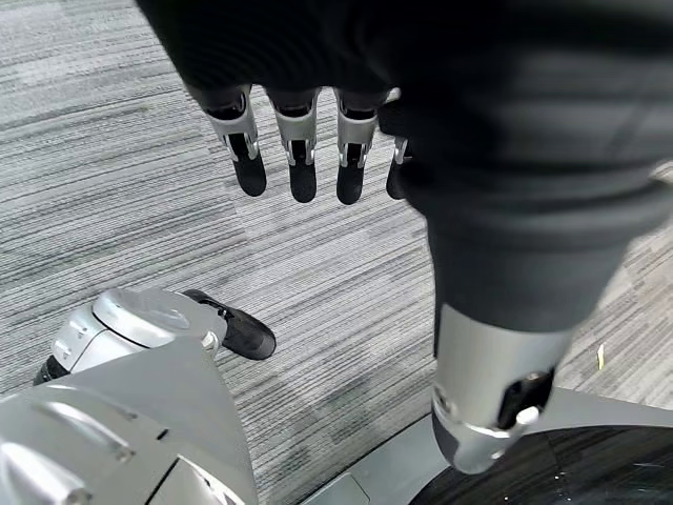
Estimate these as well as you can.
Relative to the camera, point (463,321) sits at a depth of 6.7 cm.
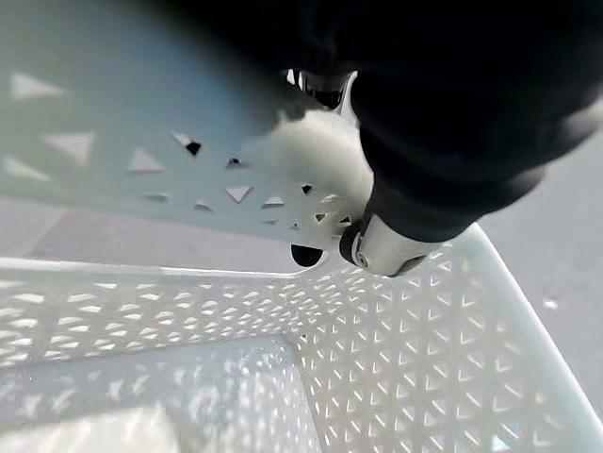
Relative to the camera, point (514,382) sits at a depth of 14.1 cm.
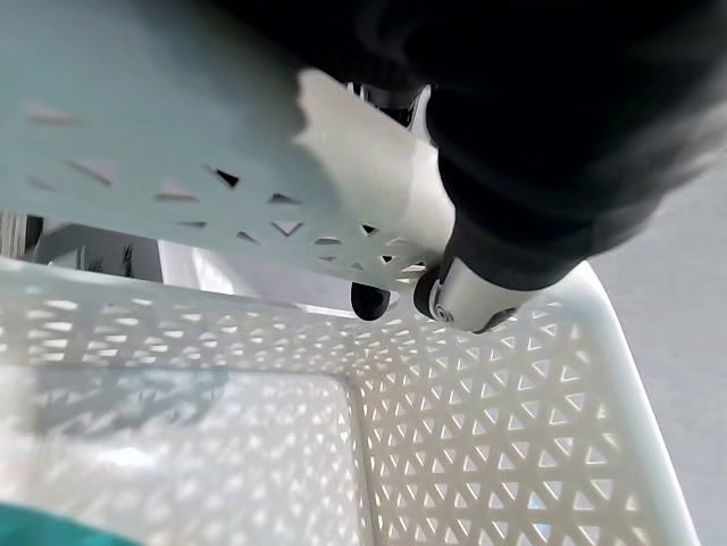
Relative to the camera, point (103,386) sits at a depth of 18.1 cm.
